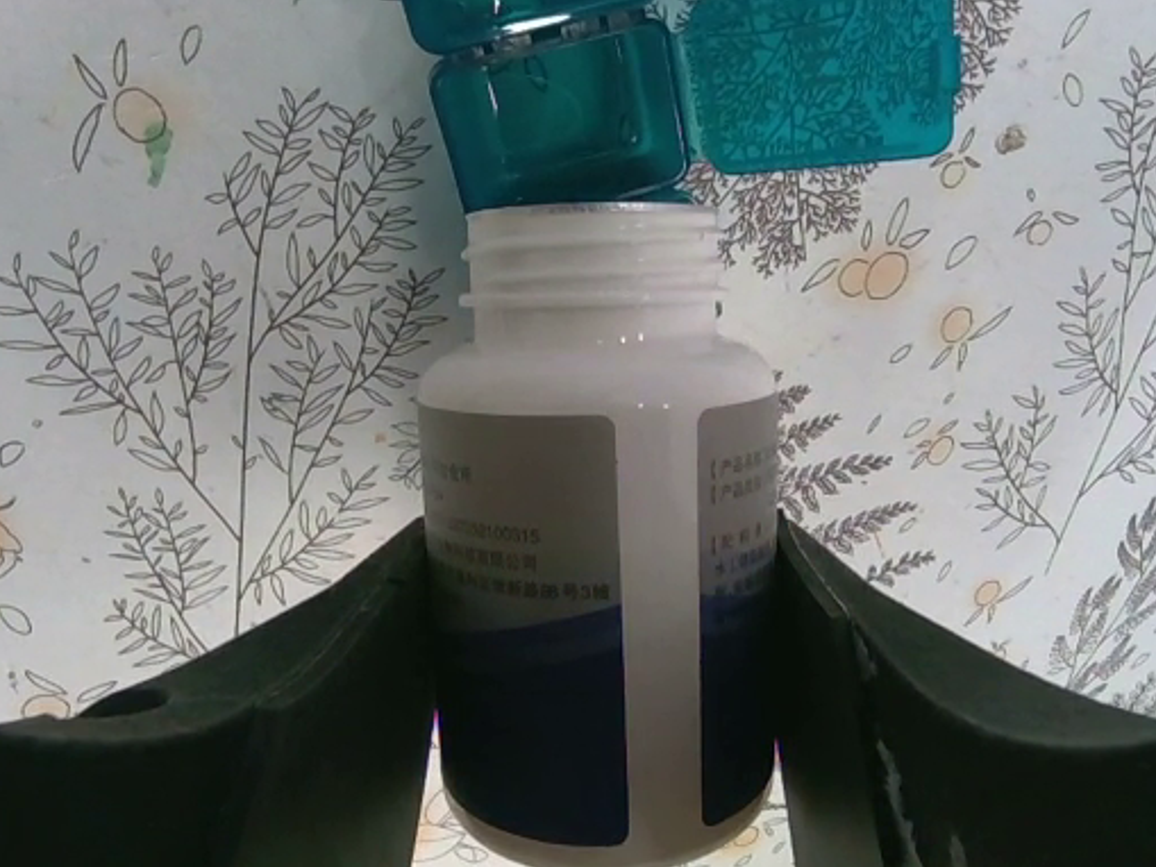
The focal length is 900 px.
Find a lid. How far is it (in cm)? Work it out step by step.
Position in the image: (809, 73)
Edge pixels: (443, 126), (958, 53)
Span in the image = sqrt((958 - 443)**2 + (126 - 53)**2) = 520 px
Actual span ~ 7.8 cm
Distance from the camera = focal length * actual span / span in the image = 900 * 7.8 / 520 = 13.5 cm
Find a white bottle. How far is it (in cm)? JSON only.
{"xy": [598, 436], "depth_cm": 10.5}
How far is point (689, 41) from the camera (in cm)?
13.8
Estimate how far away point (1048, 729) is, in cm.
6.2
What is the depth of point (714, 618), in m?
0.11
